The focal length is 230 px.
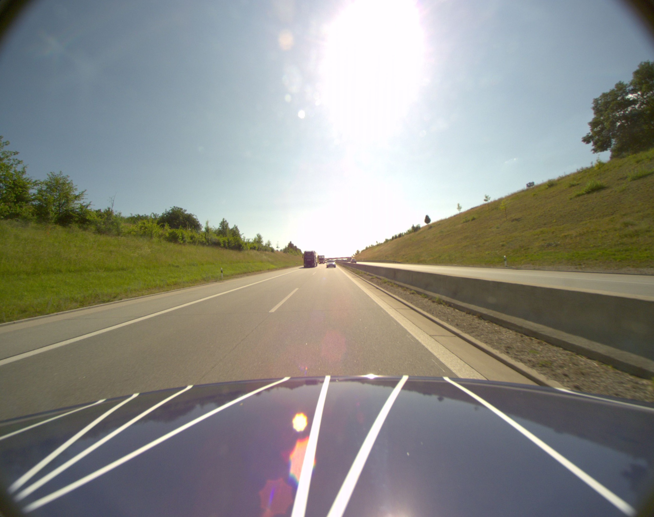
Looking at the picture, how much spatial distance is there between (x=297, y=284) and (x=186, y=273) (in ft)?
33.6

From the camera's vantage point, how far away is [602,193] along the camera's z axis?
1098 inches

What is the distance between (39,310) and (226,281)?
12892 mm

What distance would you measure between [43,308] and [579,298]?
1865 centimetres

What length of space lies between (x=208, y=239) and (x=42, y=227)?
69.2 feet

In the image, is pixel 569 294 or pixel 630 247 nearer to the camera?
pixel 569 294

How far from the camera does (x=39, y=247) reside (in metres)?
12.9

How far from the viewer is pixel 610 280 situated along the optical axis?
35.7 ft

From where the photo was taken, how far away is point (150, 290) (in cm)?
1382

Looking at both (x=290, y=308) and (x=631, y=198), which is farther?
(x=631, y=198)

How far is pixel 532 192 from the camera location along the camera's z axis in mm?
50418

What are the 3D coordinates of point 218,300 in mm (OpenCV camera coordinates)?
(-4964, 1769, 10390)

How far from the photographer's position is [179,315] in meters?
7.68

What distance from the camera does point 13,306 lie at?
26.3ft

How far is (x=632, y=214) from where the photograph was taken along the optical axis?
19.4 m

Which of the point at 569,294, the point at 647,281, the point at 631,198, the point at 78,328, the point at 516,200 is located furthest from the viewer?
the point at 516,200

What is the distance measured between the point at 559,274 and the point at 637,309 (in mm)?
11568

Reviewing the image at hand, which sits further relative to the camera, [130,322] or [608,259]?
[608,259]

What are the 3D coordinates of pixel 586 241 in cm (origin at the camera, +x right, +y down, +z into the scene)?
(2179, -166, 1941)

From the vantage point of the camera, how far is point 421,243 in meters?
68.5

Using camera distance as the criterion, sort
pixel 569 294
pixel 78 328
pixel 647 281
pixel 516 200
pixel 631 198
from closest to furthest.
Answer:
pixel 78 328
pixel 569 294
pixel 647 281
pixel 631 198
pixel 516 200

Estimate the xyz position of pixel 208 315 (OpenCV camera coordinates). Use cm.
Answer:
(-389, 177, 746)

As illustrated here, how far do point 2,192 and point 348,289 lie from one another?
71.8ft
